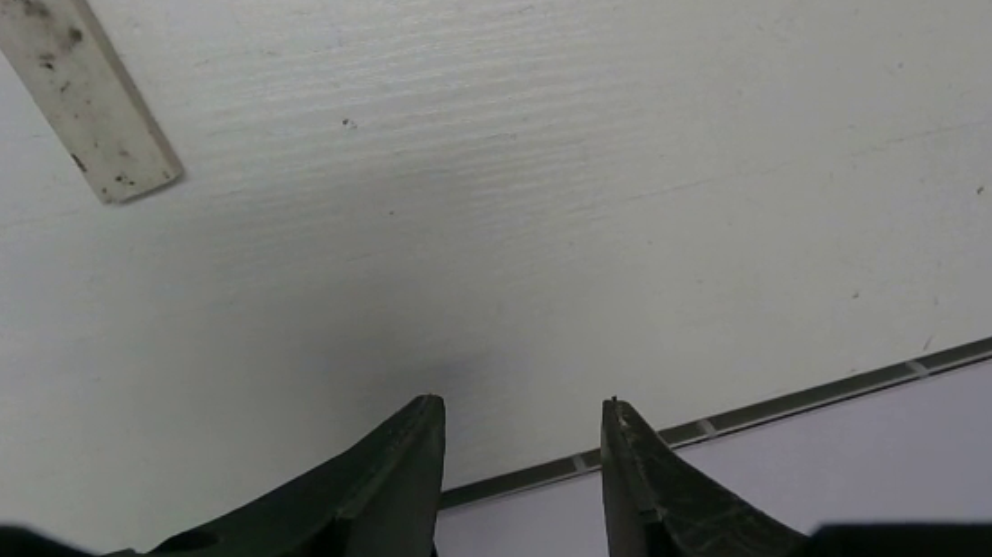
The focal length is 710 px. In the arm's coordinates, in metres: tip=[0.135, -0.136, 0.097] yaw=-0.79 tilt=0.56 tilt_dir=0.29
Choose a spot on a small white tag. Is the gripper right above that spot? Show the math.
Small white tag: pixel (82, 80)
Where the gripper would land: (454, 283)
Offset right in the picture ≈ -0.091 m
Offset up in the picture ≈ 0.065 m
Picture right, in the arm's axes = (cos(yaw), sin(yaw)) = (cos(-0.79), sin(-0.79)) = (0.704, -0.710)
Picture up, in the arm's axes = (-sin(yaw), cos(yaw)) = (0.710, 0.704)
Move = offset right * picture right + offset up * picture up = -0.091 * (0.704, -0.710) + 0.065 * (0.710, 0.704) = (-0.018, 0.110) m
Target = tip + move = (0.135, -0.136) + (-0.018, 0.110) = (0.117, -0.026) m
Distance to move = sqrt((-0.018)^2 + 0.110^2) = 0.111 m
Lined up (within 0.02 m)? 0.111 >= 0.02, so no
